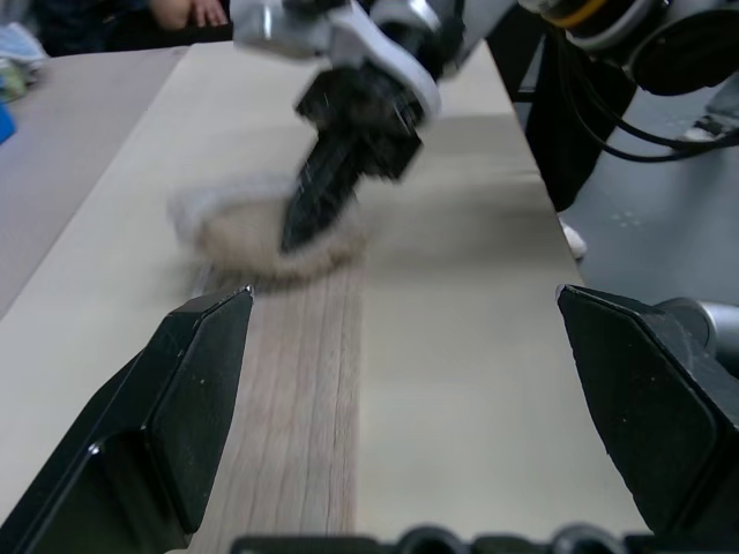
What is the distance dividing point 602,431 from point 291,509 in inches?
6.03

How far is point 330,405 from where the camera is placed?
0.229 metres

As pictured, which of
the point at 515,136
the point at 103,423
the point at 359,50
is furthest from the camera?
the point at 515,136

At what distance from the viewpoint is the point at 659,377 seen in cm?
7.0

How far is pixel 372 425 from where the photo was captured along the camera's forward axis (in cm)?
22.2

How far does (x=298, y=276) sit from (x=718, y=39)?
0.888 feet

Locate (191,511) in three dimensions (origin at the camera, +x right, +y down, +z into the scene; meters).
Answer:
(-0.027, 0.036, 0.069)

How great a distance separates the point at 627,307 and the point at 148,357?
0.081 m

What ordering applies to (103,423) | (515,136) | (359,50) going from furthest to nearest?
(515,136), (359,50), (103,423)

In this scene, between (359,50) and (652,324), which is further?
(359,50)

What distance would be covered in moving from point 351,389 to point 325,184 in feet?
0.360

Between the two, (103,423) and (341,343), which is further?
(341,343)

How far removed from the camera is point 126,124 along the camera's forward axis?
47.6 centimetres

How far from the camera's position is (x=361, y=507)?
0.197m

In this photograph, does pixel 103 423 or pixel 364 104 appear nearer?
pixel 103 423

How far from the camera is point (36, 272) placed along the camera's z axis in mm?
325

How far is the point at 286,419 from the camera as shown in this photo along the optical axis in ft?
0.737

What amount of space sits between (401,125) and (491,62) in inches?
12.01

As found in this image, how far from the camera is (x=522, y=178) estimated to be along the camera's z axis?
0.343 m

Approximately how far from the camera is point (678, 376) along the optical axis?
66 mm

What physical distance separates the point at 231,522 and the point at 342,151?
186mm

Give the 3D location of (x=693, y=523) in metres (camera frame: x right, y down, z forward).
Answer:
(0.046, 0.035, 0.064)

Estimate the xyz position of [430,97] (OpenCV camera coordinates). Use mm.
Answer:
(32, -95, 236)
